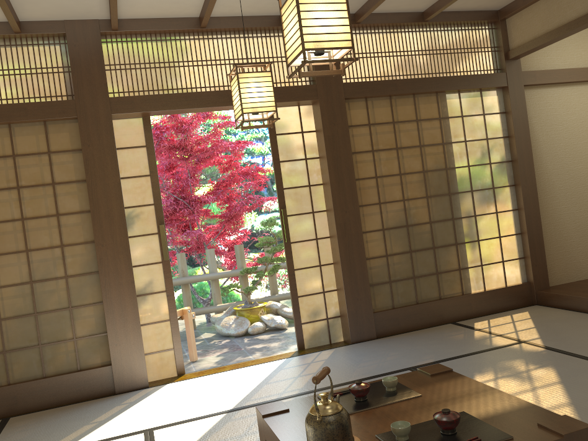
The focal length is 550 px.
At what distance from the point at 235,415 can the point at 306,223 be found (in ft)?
6.70

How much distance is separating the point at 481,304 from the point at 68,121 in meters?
4.14

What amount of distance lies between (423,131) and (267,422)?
3.70 m

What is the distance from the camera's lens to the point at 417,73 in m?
5.35

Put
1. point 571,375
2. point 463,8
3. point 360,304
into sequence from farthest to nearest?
1. point 463,8
2. point 360,304
3. point 571,375

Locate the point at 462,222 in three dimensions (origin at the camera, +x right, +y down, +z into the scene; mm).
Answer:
(1668, 25, 5458)

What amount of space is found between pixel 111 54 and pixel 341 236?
249cm

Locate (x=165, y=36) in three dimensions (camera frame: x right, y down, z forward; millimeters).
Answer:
(-1090, -1554, 4651)

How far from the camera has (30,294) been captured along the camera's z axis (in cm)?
429

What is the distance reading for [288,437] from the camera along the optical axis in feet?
7.28

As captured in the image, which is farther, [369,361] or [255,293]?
[255,293]

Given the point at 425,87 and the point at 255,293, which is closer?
the point at 425,87

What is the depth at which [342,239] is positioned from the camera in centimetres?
498

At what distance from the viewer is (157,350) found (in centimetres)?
467

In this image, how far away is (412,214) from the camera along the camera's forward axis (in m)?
5.29

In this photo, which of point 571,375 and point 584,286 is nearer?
point 571,375

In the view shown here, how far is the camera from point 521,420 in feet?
6.86

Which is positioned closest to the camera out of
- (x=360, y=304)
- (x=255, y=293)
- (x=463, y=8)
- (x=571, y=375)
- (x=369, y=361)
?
(x=571, y=375)

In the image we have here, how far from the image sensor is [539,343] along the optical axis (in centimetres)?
420

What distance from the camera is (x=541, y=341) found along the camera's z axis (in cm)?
426

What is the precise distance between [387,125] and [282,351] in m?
2.43

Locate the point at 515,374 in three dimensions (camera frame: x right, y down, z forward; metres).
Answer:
(1.44, 1.01, 3.59)

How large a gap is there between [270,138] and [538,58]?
3022mm
